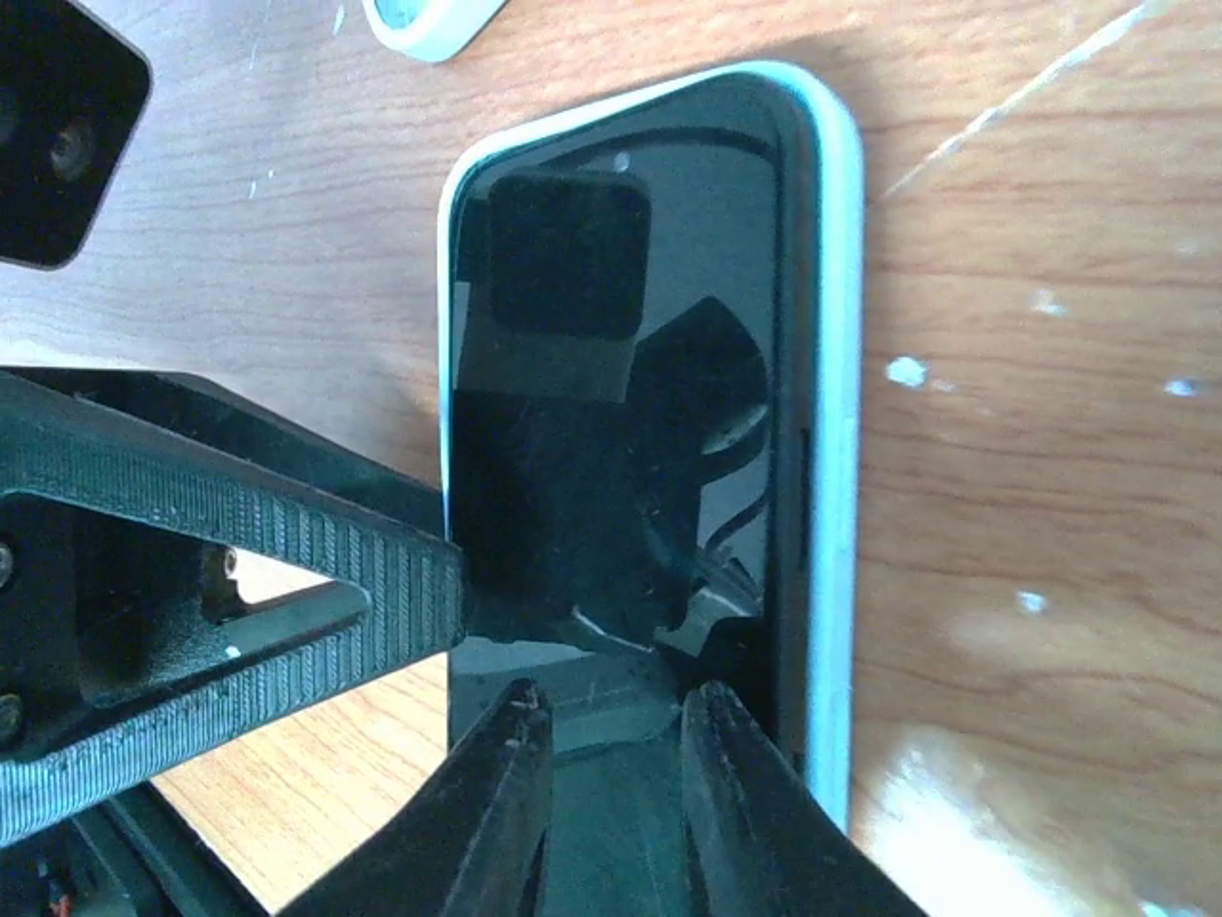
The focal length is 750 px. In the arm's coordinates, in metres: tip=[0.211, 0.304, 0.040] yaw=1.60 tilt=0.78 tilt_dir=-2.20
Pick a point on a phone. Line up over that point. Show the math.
Phone: at (652, 247)
Where the gripper would land: (690, 677)
Gap right in the picture ≈ -0.005 m
Gap up in the picture ≈ 0.062 m
Picture right, in the arm's axes = (cos(yaw), sin(yaw)) = (cos(1.60), sin(1.60)) = (-0.029, 1.000)
Picture up, in the arm's axes = (-sin(yaw), cos(yaw)) = (-1.000, -0.029)
Move = gap right × picture right + gap up × picture up = -0.005 × (-0.029, 1.000) + 0.062 × (-1.000, -0.029) = (-0.062, -0.007) m
New position = tip + move = (0.211, 0.304) + (-0.062, -0.007) = (0.149, 0.297) m
Length of the move = √((-0.062)² + (-0.007)²) = 0.062 m
Lined up to begin with (within 0.02 m)? 0.062 ≥ 0.02, so no
